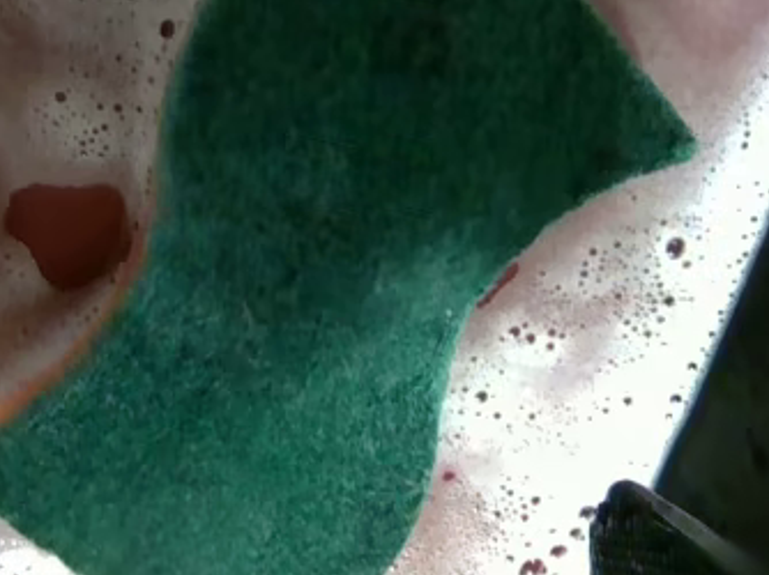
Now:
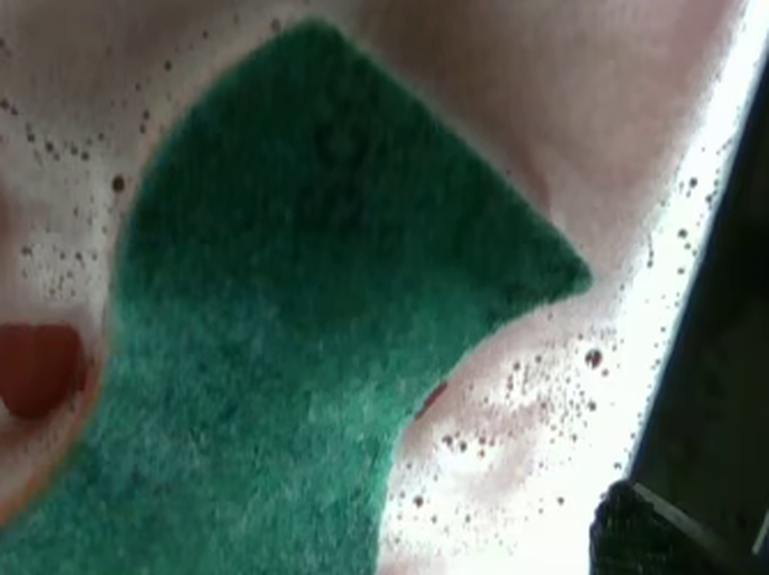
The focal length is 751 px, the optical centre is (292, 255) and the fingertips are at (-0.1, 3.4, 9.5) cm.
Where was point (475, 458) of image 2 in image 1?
[543, 351]
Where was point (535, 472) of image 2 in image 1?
[604, 369]
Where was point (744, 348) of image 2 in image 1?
out of view
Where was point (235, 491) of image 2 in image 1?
[294, 363]
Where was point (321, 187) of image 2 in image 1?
[402, 22]
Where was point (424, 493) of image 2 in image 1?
[488, 388]
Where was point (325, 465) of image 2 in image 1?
[388, 344]
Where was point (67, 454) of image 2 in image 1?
[110, 322]
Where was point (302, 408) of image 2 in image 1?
[369, 277]
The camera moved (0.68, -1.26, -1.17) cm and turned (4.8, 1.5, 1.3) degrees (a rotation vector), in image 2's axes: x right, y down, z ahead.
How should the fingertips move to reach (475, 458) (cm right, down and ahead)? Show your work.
Same point in image 1: (543, 351)
Lens distortion: small
With the camera's turn undone = (543, 351) rotated by (-4.8, -1.5, -1.3) degrees = (527, 409)
Disparity in x = 527 - 475 = 52 px
Pixels from centre = 527 - 292 = 235 px
Depth = (focal length × move right - pixels from centre × move ahead) / disparity = (751 × 0.68 - 235 × (-1.17)) / 52 = (510.68 - (-274.95)) / 52 = 785.63 / 52 = 15.1 cm
Right of the camera = (x - centre x) × depth / focal length = (475 - 292) × 15.1 / 751 = 3.7 cm
Down from the camera = (y - centre y) × depth / focal length = (458 - 255) × 15.1 / 751 = 4.1 cm
From the fingertips = (right, down, depth) - fingertips = (3.7, 4.1, 15.1) - (-0.1, 3.4, 9.5) = (3.8, 0.7, 5.6) cm
Would closing now pinch that exact spot? no
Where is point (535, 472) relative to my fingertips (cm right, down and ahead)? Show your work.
Same point in image 1: (604, 369)
Lens distortion: small
With the camera's turn undone = (604, 369) rotated by (-4.8, -1.5, -1.3) degrees = (589, 426)
Disparity in x = 589 - 535 = 54 px
Pixels from centre = 589 - 292 = 297 px
Depth = (focal length × move right - pixels from centre × move ahead) / disparity = (751 × 0.68 - 297 × (-1.17)) / 54 = (510.68 - (-347.49)) / 54 = 858.17 / 54 = 15.9 cm
Right of the camera = (x - centre x) × depth / focal length = (535 - 292) × 15.9 / 751 = 5.1 cm
Down from the camera = (y - centre y) × depth / focal length = (472 - 255) × 15.9 / 751 = 4.6 cm
From the fingertips = (right, down, depth) - fingertips = (5.1, 4.6, 15.9) - (-0.1, 3.4, 9.5) = (5.2, 1.2, 6.4) cm
Would closing now pinch that exact spot? no
